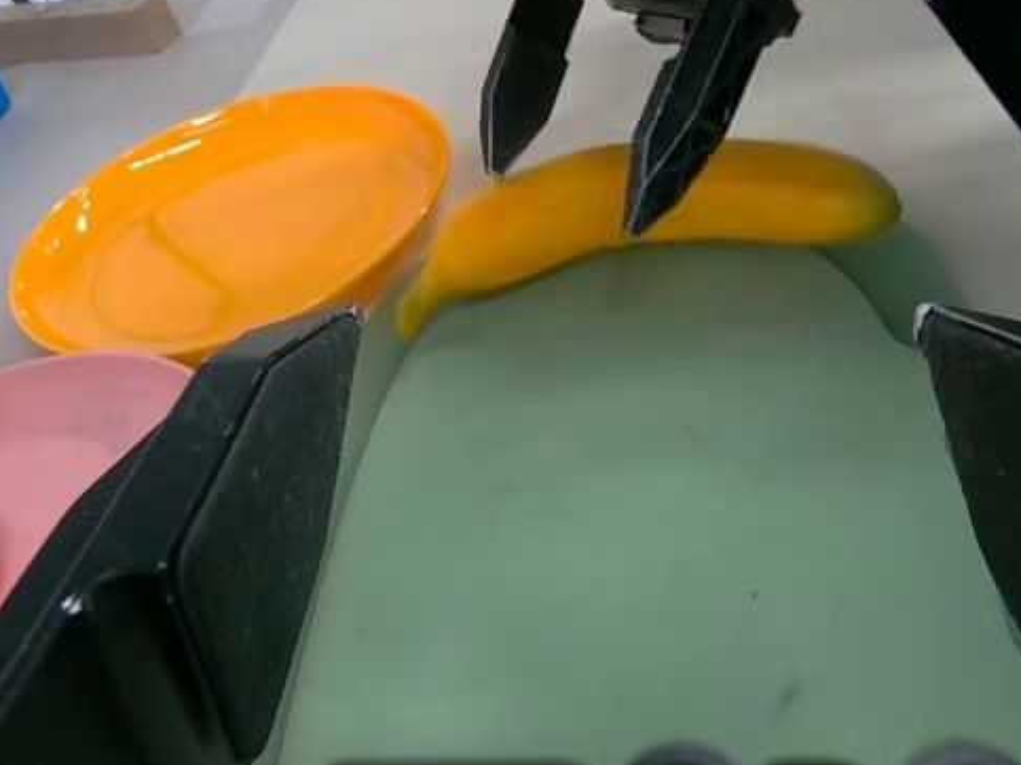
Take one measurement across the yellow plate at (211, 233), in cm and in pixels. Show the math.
True span: about 18.8 cm
Edge pixels: (12, 302), (448, 153)
Span in the image = sqrt((448 - 12)^2 + (302 - 153)^2) = 461 px
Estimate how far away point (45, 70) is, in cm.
62.6
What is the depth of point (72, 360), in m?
0.308
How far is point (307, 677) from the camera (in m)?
0.213
